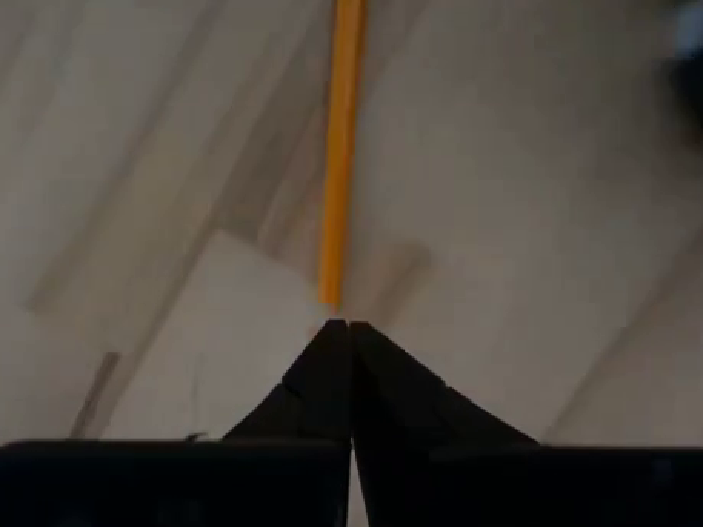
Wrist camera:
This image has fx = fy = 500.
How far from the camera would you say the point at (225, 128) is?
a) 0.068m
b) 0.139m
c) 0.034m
b
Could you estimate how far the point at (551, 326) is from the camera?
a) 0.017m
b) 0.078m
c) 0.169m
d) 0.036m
c
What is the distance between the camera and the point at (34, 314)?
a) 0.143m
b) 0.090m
a
